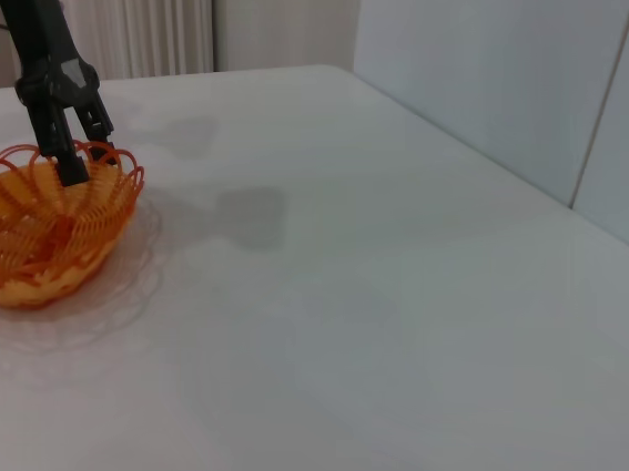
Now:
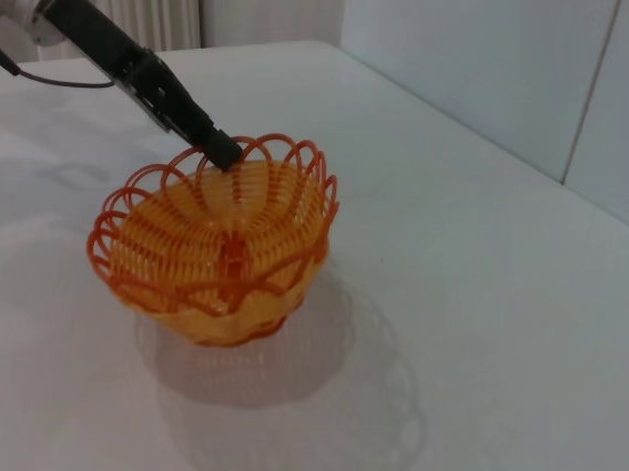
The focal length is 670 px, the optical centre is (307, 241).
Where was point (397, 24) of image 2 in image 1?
[409, 52]
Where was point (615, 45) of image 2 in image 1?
[622, 76]
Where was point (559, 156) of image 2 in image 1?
[568, 182]
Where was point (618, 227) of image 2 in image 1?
[626, 252]
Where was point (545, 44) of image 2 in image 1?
[554, 73]
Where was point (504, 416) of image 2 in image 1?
[515, 434]
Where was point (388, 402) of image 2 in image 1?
[402, 420]
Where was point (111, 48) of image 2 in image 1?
moved
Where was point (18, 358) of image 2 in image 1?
[44, 371]
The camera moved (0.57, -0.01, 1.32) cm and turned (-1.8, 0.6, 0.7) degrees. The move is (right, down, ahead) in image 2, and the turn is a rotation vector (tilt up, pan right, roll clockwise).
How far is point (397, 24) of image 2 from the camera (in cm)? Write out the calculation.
In image 1: (409, 52)
Lens distortion: small
Without the rotation = (409, 52) rotated by (1.8, -0.6, -0.7) degrees = (400, 28)
Disparity in y = 28 - 24 = 4 px, too small to triangulate
Depth ~ 73.3 cm
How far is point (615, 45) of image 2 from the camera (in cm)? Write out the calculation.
In image 1: (622, 76)
Lens distortion: small
Without the rotation = (622, 76) rotated by (1.8, -0.6, -0.7) degrees = (614, 51)
Disparity in y = 51 - 45 = 6 px, too small to triangulate
Depth ~ 49.4 cm
